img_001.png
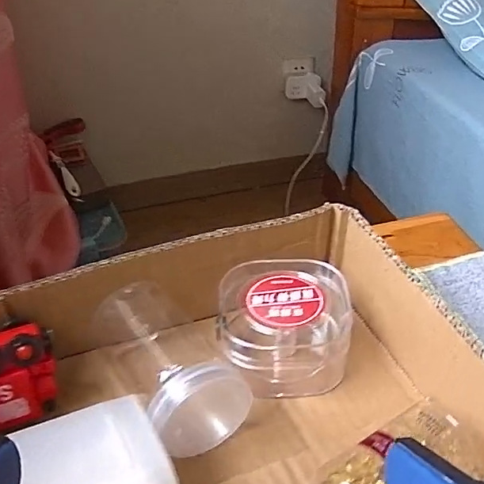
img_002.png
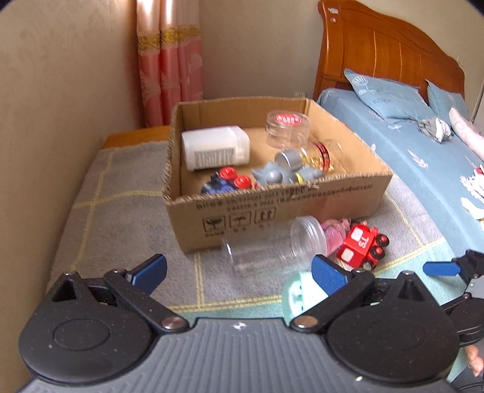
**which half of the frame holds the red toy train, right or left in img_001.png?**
Left.

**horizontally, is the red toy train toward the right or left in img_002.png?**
Right.

